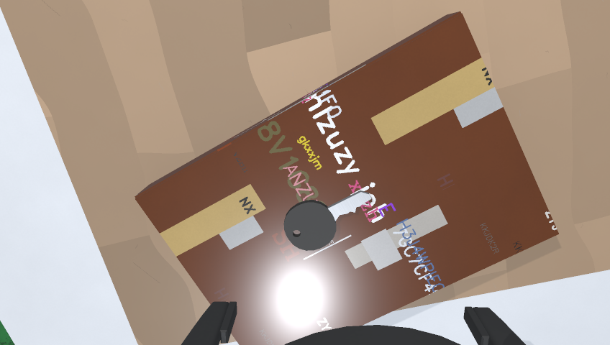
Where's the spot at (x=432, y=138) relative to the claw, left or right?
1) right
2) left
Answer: 1)
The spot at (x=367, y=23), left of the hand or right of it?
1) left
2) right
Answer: 2)
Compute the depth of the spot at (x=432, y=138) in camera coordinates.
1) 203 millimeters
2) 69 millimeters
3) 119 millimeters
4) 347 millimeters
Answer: 1)
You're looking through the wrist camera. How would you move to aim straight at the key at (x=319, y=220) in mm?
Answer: left by 10 millimeters and up by 1 millimeter
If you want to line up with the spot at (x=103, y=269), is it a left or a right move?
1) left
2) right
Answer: 1)
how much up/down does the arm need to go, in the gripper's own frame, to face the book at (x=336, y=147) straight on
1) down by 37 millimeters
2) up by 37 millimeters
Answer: 2)
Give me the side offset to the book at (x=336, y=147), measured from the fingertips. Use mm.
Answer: left by 2 millimeters
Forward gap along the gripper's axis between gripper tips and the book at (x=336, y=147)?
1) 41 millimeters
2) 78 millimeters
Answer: 2)
